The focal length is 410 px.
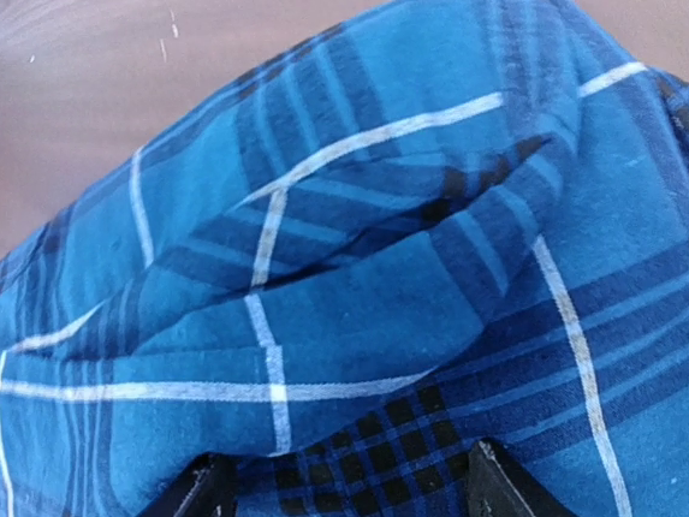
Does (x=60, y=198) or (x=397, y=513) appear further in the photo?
(x=60, y=198)

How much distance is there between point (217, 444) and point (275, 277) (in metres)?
0.044

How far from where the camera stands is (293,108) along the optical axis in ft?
0.365

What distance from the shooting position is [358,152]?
10.1 cm

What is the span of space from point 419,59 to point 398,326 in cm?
7.0

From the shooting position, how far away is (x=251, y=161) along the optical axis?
0.113 metres

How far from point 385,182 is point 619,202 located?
5.9 cm

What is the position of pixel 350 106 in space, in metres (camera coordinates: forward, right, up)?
(0.104, 0.002, 0.041)

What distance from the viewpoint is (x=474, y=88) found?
94mm

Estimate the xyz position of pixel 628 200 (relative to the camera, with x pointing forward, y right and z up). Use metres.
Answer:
(0.083, 0.070, 0.014)

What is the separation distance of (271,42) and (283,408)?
12.2 cm

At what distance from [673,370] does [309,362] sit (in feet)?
0.292

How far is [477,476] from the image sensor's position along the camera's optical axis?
0.276 feet

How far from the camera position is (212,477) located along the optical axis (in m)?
0.077

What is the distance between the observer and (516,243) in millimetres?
86

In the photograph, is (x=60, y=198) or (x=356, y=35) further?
(x=60, y=198)

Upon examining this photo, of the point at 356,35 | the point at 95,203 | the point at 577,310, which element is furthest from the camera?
the point at 95,203

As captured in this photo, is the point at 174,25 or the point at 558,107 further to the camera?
the point at 174,25

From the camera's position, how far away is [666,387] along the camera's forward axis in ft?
0.241

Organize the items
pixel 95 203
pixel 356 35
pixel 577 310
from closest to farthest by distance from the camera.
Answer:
pixel 577 310, pixel 356 35, pixel 95 203

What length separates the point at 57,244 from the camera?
0.142 m

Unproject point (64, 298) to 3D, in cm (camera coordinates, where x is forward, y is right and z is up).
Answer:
(13.2, -10.9, -1.6)

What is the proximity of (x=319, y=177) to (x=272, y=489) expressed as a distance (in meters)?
0.084
